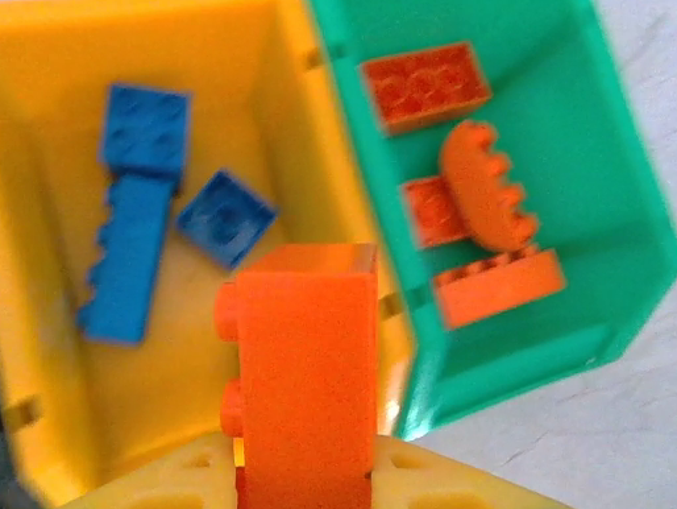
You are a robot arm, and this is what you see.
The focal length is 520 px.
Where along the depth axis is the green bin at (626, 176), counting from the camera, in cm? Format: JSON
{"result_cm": 21.5}
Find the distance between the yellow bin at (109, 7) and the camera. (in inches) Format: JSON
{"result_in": 6.4}
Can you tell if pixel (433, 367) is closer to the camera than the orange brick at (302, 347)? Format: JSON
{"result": false}
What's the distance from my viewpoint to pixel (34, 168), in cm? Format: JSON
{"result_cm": 19.8}
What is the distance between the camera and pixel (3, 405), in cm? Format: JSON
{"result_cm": 13.4}
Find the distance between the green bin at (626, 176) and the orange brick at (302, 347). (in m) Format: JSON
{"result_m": 0.195}
